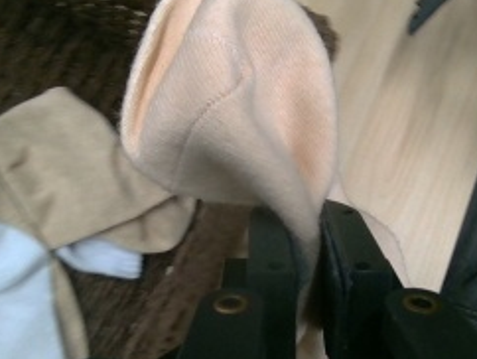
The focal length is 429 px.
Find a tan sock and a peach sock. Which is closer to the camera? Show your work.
Tan sock: pixel (40, 180), depth ≈ 24.0 cm
Peach sock: pixel (237, 101), depth ≈ 7.6 cm
Depths: 7.6 < 24.0
Closer to the camera: peach sock
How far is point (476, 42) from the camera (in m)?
0.37
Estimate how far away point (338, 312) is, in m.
0.08
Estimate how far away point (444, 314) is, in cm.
6.5
